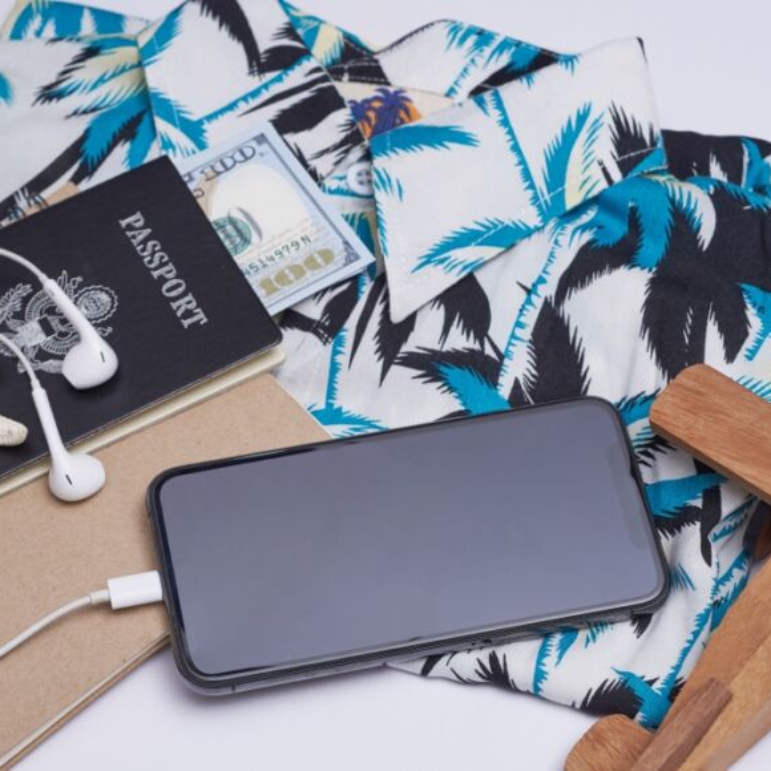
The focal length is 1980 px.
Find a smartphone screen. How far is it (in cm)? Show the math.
Position in the image: (404, 544)
Edges: (165, 581), (644, 503)
Apparent size = √((644 - 165)² + (581 - 503)²) = 485 px
Actual size ≈ 14.0 cm
Depth = focal length · actual size / apparent size = 1980 · 14.0 / 485 = 57.2 cm
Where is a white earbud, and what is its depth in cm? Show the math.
Position in the image: (64, 463)
Edges: (32, 388), (87, 497)
Apparent size = √((87 - 32)² + (497 - 388)²) = 122 px
Actual size ≈ 3.6 cm
Depth = focal length · actual size / apparent size = 1980 · 3.6 / 122 = 58.4 cm
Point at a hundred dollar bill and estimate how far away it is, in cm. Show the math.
Position in the image: (273, 218)
Edges: (213, 148), (331, 285)
Apparent size = √((331 - 213)² + (285 - 148)²) = 181 px
Actual size ≈ 5.9 cm
Depth = focal length · actual size / apparent size = 1980 · 5.9 / 181 = 64.5 cm
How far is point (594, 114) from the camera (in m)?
0.635
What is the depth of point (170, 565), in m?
0.574
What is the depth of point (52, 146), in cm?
66.5
